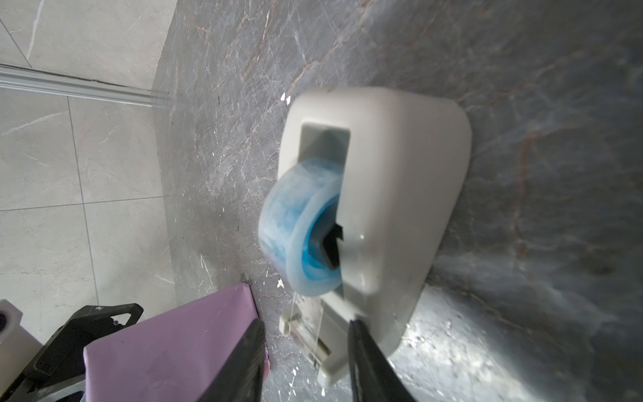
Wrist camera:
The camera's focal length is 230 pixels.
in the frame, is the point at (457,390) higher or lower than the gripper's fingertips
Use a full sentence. In the frame, the point at (457,390) appears lower than the gripper's fingertips.
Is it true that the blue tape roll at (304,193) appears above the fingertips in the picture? Yes.
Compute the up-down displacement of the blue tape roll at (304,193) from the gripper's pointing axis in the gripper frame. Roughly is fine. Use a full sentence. From the hand camera's perspective, the blue tape roll is offset from the gripper centerline by 6 centimetres up.
